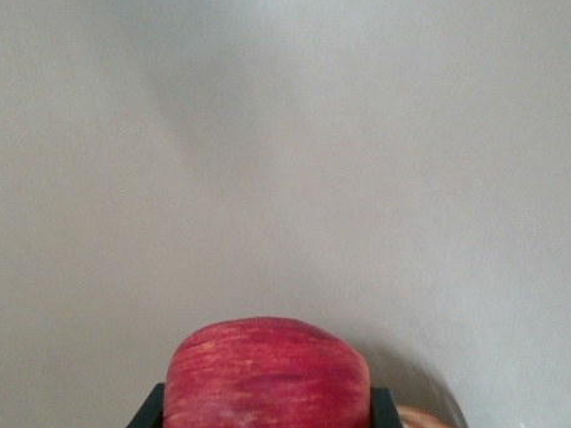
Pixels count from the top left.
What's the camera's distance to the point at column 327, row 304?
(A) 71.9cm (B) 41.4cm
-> B
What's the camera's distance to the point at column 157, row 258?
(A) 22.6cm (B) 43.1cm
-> B
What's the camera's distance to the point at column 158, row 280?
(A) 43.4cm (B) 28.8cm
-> A
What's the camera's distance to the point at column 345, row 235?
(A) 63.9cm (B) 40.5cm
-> B
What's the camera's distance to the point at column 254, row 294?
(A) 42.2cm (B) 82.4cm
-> A
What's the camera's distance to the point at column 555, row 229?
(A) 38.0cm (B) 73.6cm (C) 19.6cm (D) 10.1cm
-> A
